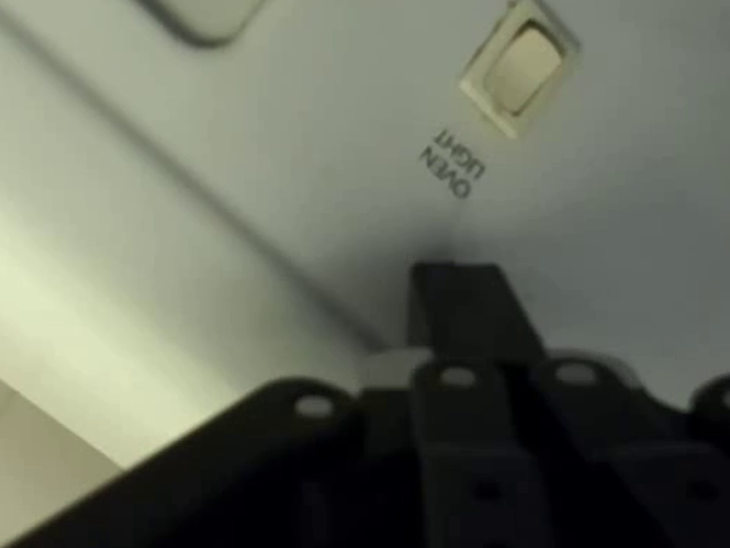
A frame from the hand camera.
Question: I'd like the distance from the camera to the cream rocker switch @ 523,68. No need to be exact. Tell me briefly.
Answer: 182 mm from the camera.

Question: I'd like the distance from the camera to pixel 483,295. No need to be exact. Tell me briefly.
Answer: 156 mm from the camera.

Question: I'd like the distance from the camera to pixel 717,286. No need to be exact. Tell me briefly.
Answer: 209 mm from the camera.

